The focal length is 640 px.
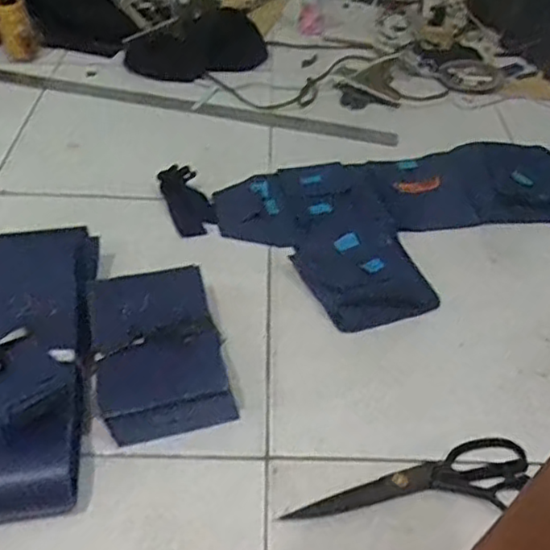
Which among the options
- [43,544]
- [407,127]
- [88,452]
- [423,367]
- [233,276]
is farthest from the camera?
[407,127]

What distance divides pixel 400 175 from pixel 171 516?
0.594 m

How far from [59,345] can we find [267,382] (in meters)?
0.218

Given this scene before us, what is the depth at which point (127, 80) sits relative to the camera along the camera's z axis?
113.9 centimetres

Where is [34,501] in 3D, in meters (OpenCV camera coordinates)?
(-0.207, 0.195, 0.557)

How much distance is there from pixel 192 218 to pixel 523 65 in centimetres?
75.1

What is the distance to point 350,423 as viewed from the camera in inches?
25.85

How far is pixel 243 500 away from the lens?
0.591 meters

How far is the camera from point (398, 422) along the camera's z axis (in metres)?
0.661

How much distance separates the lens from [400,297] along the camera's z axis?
771 mm

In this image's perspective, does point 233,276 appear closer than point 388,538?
No

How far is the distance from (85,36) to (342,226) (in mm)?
676

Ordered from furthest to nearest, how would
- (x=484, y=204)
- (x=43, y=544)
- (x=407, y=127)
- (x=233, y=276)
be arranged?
(x=407, y=127), (x=484, y=204), (x=233, y=276), (x=43, y=544)

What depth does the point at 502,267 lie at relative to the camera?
0.825 metres

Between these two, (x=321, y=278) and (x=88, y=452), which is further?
(x=321, y=278)

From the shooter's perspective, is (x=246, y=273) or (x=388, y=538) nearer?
(x=388, y=538)

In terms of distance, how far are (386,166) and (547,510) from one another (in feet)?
2.335

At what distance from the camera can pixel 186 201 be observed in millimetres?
861

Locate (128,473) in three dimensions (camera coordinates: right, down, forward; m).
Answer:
(-0.136, 0.184, 0.599)

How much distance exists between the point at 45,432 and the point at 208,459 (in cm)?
15.3

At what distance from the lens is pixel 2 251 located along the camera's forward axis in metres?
0.742

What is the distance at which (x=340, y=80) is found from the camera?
1133 millimetres

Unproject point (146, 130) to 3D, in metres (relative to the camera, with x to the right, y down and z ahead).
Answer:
(-0.200, -0.225, 0.985)
